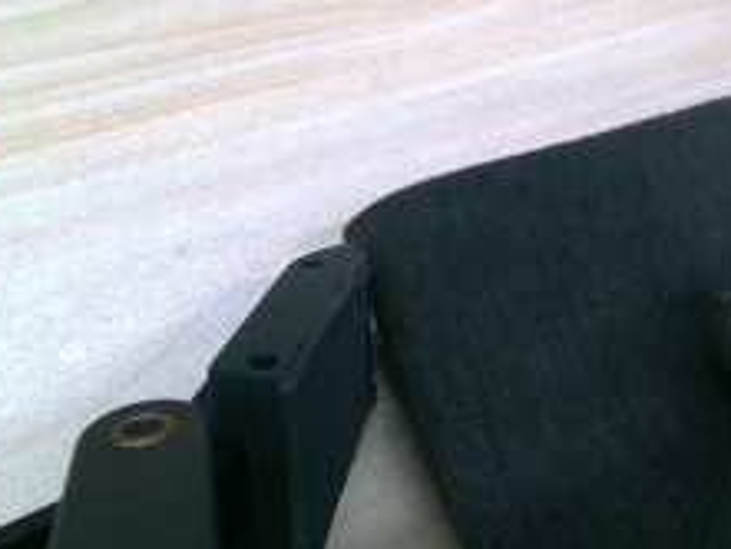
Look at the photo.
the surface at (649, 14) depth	0.145 m.
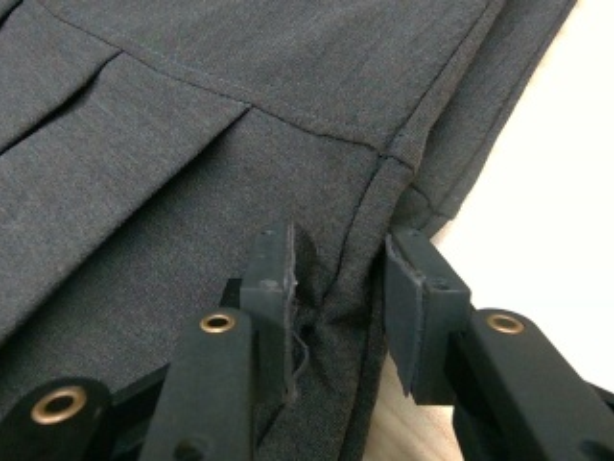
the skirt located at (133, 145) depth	0.153 m.
